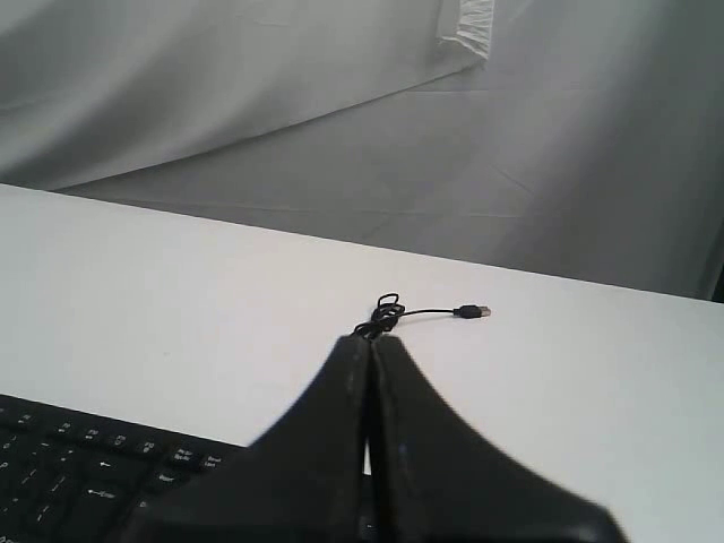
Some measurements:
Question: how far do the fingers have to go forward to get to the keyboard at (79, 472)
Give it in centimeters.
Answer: About 16.1 centimeters, forward only.

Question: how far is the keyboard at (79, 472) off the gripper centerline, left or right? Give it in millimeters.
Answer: Roughly 163 millimeters left for the keyboard at (79, 472).

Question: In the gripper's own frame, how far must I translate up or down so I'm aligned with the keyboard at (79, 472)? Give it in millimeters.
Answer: You'd move 161 millimeters down.

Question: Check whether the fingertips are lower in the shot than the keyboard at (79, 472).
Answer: No.

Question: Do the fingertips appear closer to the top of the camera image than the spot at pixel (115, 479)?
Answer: Yes.

